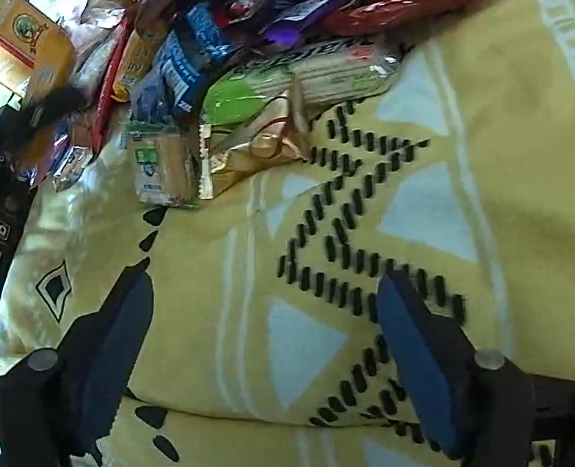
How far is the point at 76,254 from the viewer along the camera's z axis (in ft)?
0.89

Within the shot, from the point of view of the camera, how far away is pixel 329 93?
189 millimetres

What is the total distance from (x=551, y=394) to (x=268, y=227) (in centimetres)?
13.5

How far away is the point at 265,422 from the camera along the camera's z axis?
16.0 cm

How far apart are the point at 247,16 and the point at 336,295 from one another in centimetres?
16.6

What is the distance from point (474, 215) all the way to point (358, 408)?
0.08m

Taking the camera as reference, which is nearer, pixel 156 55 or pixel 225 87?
pixel 225 87

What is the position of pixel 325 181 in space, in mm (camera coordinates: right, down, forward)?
(17, -23, 185)

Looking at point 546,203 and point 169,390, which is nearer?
point 546,203

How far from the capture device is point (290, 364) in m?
0.15

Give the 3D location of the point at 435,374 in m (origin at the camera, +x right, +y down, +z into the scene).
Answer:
(0.030, 0.030, 0.081)

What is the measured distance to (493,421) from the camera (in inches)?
2.52

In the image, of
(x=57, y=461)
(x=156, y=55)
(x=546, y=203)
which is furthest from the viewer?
(x=156, y=55)

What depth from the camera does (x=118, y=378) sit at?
90mm

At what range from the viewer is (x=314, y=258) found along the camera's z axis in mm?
165

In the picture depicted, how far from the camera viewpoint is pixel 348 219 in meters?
0.16

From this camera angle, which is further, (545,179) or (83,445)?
(545,179)

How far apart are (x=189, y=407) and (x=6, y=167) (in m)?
0.31

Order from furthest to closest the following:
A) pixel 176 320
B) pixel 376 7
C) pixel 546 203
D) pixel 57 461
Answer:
pixel 176 320
pixel 376 7
pixel 546 203
pixel 57 461

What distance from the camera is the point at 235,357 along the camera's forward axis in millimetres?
165

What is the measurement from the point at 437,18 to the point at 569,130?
3.53 inches

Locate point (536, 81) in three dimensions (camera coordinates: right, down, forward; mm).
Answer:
(104, -58, 144)
